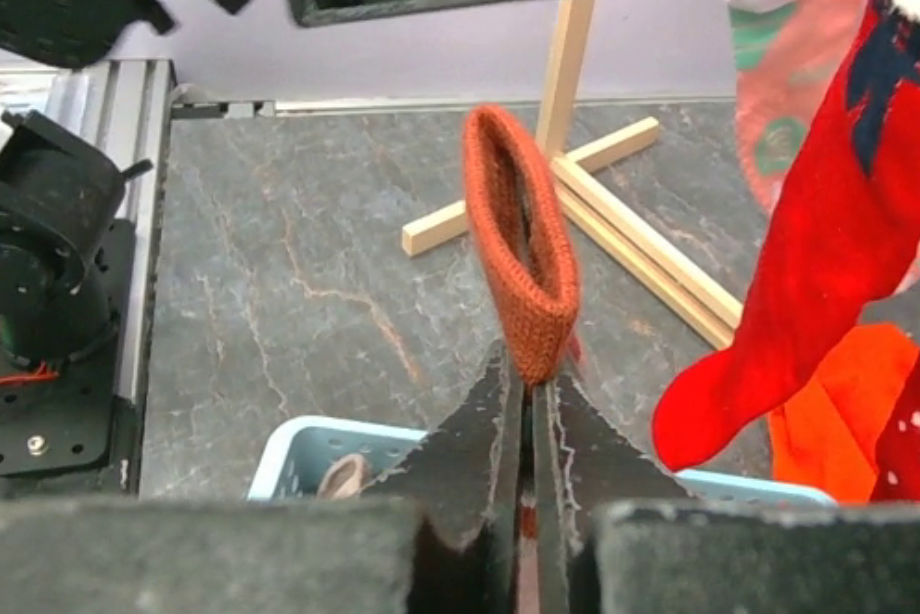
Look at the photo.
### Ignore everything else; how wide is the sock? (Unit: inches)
0.5 in

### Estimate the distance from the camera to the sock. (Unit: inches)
5.1 in

